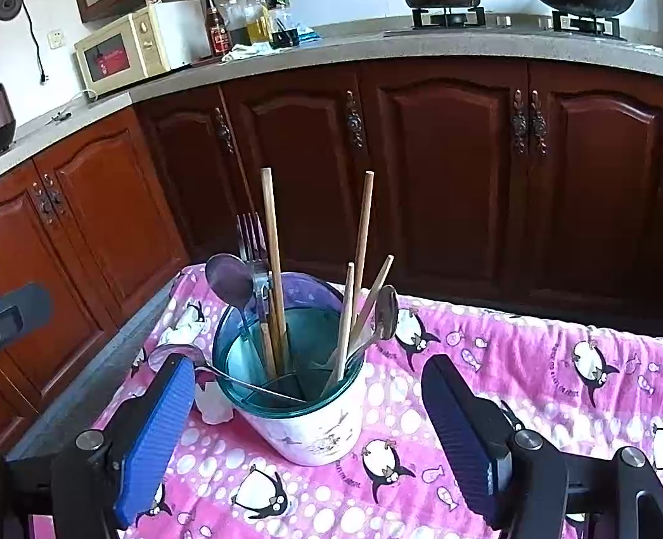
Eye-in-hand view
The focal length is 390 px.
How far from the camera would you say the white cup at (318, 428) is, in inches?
10.9 in
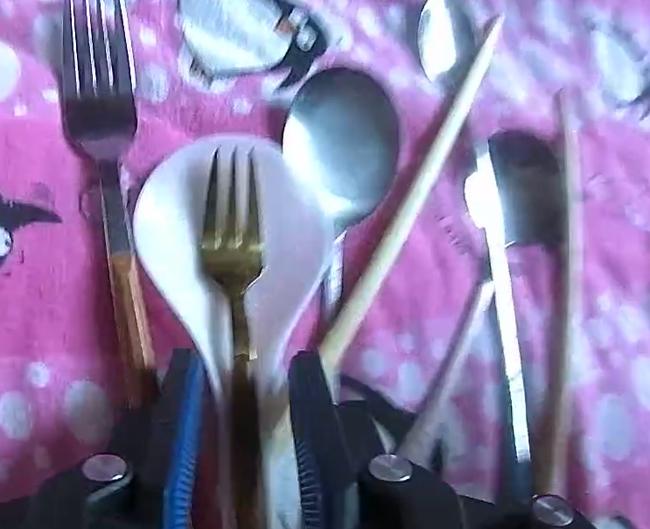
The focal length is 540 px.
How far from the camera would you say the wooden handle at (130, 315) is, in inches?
5.1 in
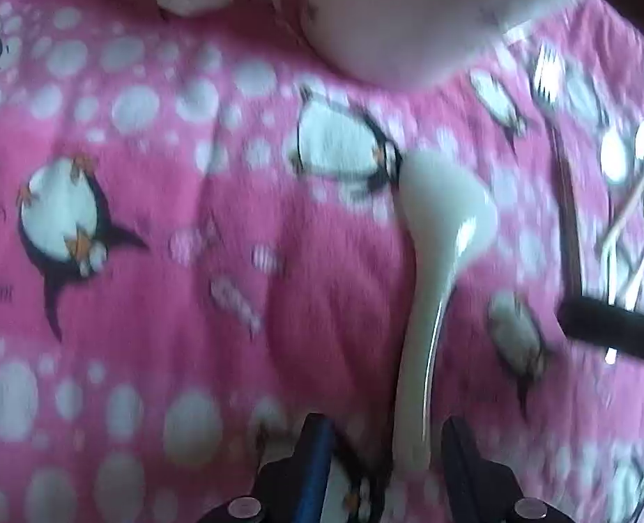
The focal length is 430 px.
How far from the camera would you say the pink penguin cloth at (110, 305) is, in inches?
4.8 in
